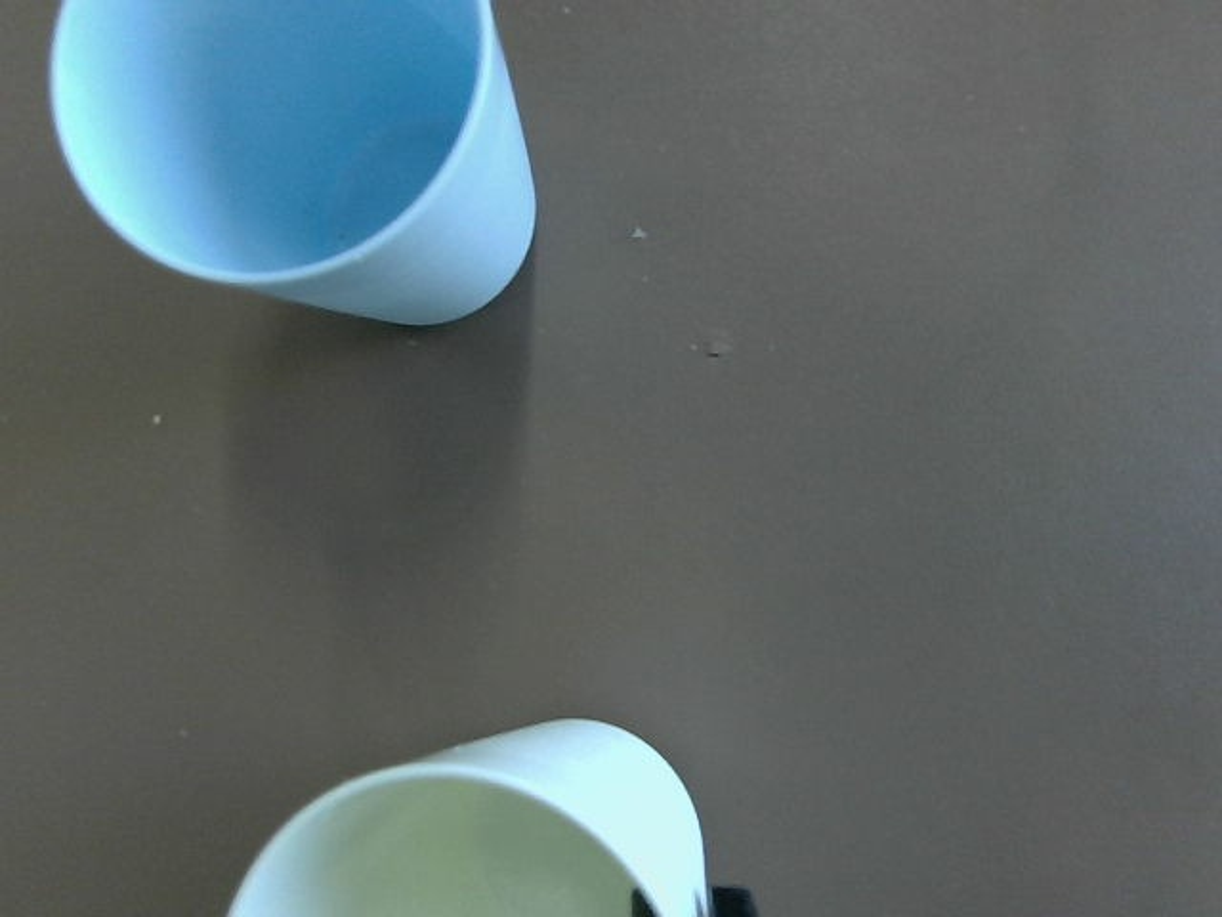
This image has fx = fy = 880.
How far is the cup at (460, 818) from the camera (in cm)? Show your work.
Real span ≈ 8.9 cm
Edges: (293, 818), (695, 818)
Span in pixels = 695 − 293 = 402 px
Distance from the camera = focal length × real span / span in pixels = 880 × 8.9 / 402 = 19.5 cm
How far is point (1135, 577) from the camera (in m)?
0.20
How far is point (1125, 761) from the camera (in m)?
0.20
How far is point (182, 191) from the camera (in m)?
0.17
